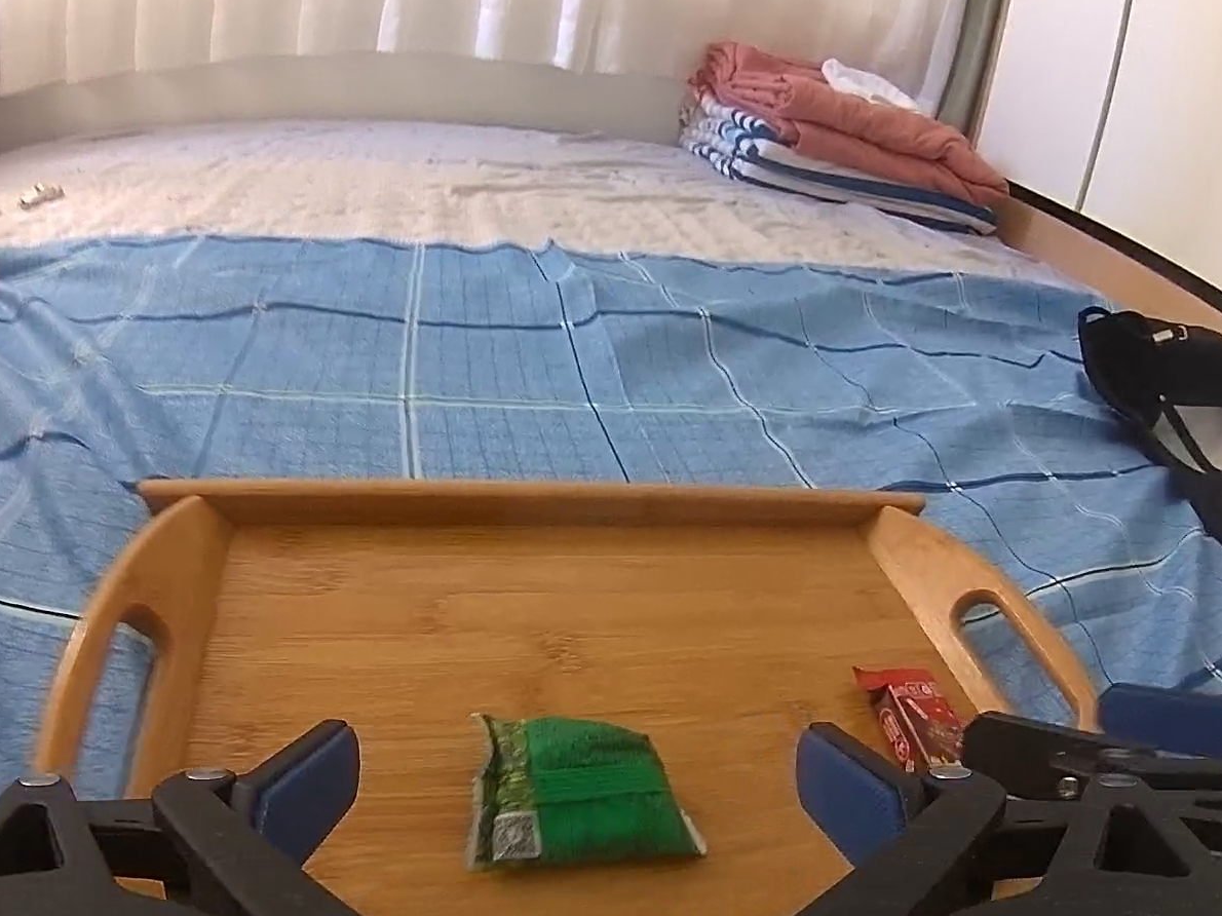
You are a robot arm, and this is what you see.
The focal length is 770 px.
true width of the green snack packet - 0.057 metres
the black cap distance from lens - 0.569 metres
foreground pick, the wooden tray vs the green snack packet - the green snack packet
